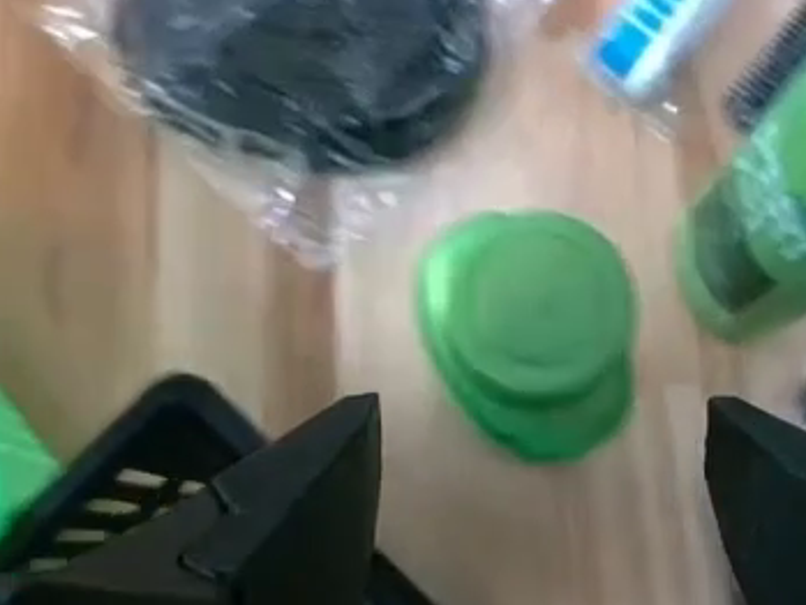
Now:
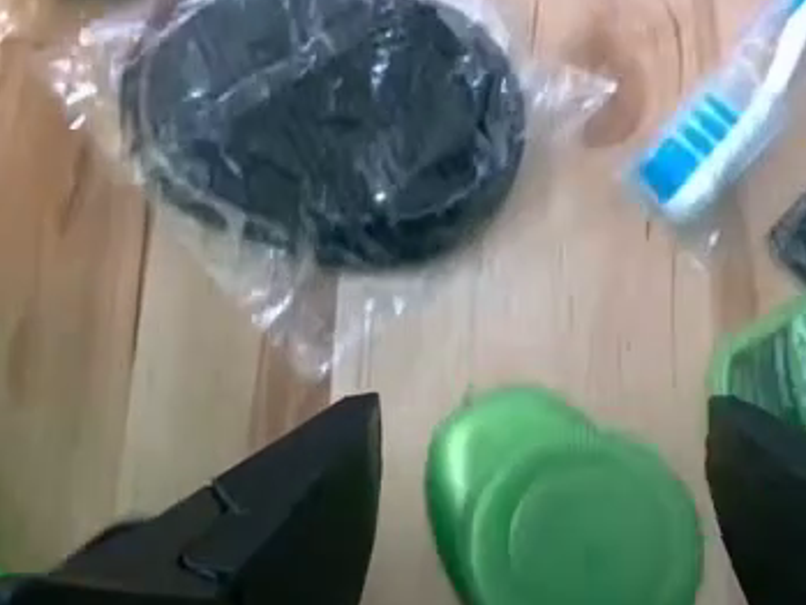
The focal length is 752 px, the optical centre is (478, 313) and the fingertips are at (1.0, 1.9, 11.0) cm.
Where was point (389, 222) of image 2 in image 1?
[372, 125]
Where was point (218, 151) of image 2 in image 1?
[209, 75]
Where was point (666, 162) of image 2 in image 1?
[621, 43]
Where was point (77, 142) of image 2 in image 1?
[78, 79]
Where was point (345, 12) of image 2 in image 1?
out of view
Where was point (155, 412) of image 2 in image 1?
[178, 313]
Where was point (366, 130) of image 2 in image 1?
[341, 41]
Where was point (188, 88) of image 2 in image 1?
[174, 20]
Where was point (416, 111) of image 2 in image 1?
[387, 20]
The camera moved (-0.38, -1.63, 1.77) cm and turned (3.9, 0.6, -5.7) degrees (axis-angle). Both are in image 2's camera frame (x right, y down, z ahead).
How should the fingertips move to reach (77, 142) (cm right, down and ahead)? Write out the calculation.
Same point in image 1: (78, 79)
Lens distortion: small
Without the rotation = (78, 79) rotated by (-3.9, -0.6, 5.7) degrees = (98, 95)
Disparity in y = 95 - 142 = -47 px
Pixels from centre = 95 - 313 = -218 px
Depth = (focal length * move down - pixels from centre * move ahead) / disparity = (752 * (-1.63) - (-218) * 1.77) / (-47) = (-1225.76 - (-385.86)) / (-47) = -839.9 / (-47) = 17.9 cm
Right of the camera = (x - centre x) * depth / focal length = (77 - 478) * 17.9 / 752 = -9.5 cm
Down from the camera = (y - centre y) * depth / focal length = (142 - 313) * 17.9 / 752 = -4.1 cm
Offset = (right, down, depth) - fingertips = (-9.5, -4.1, 17.9) - (1.0, 1.9, 11.0) = (-10.5, -6.0, 6.9) cm
Between the fingers? no
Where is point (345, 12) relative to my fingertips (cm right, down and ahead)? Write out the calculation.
Same point in image 1: out of view, so can't triangulate
Estimated depth ~ 17.9 cm
Right of the camera = (x - centre x) * depth / focal length = (345 - 478) * 17.9 / 752 = -3.2 cm
Down from the camera = (y - centre y) * depth / focal length = (12 - 313) * 17.9 / 752 = -7.2 cm
Offset = (right, down, depth) - fingertips = (-3.2, -7.2, 17.9) - (1.0, 1.9, 11.0) = (-4.2, -9.1, 6.9) cm
Between the fingers? no
